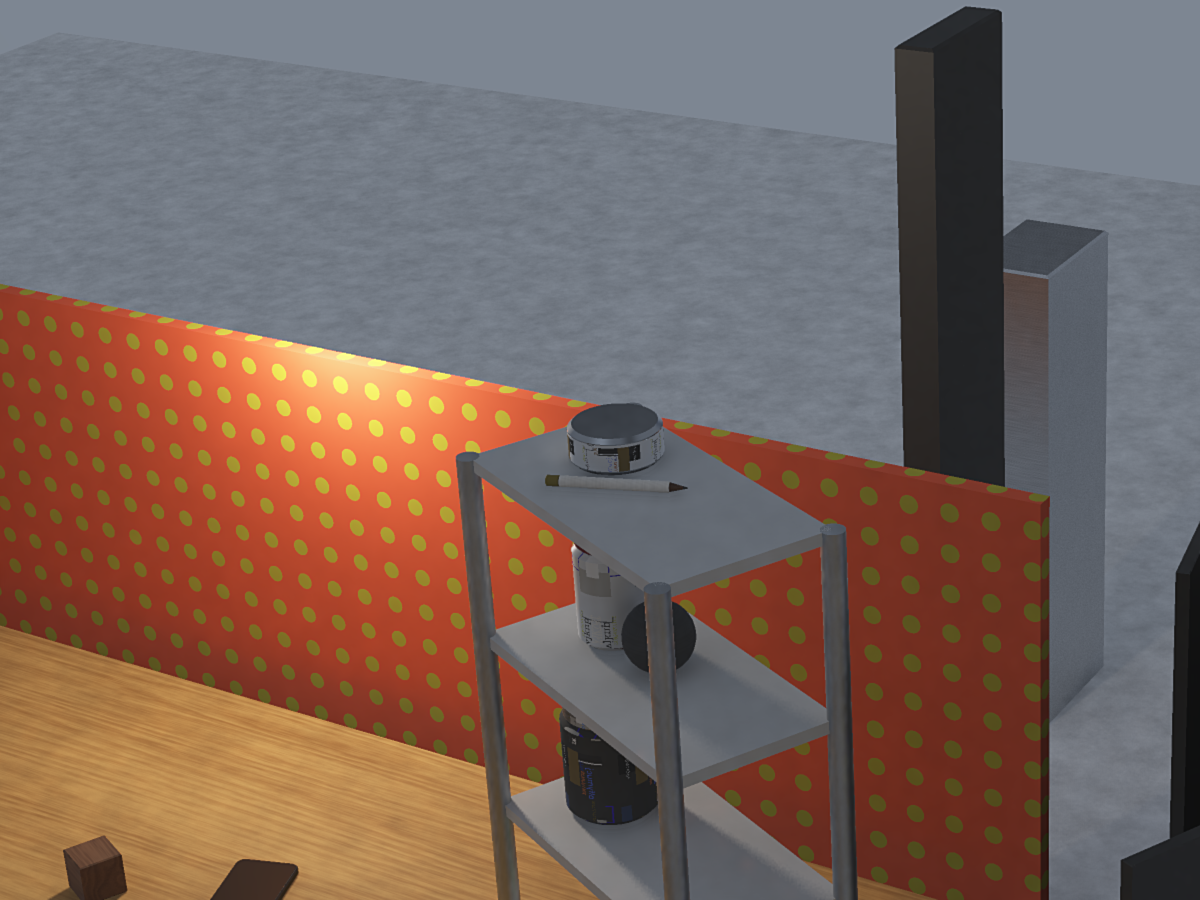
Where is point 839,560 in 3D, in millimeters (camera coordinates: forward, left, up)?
(2288, -199, -92)

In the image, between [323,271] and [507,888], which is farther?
[323,271]

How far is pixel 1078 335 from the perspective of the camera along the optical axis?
4.304 m

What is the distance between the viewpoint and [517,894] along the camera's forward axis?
104.48 inches

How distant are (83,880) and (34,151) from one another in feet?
16.786

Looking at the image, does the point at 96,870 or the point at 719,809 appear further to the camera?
the point at 96,870

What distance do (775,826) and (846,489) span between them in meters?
0.429

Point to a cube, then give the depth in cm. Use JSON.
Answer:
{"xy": [95, 869], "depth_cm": 283.7}

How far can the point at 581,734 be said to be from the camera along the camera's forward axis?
2.527 m

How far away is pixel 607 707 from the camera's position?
240.4cm

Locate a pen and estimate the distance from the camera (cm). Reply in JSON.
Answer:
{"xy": [612, 483], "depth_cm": 237.9}

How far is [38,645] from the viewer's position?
3381mm

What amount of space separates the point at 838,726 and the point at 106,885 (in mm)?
896

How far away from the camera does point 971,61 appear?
134.41 inches

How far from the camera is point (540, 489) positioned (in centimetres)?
239.6

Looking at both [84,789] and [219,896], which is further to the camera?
[84,789]

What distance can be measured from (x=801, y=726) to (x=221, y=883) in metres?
0.786

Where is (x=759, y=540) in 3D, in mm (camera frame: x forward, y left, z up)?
(2277, -132, -75)

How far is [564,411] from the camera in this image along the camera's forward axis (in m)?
2.871
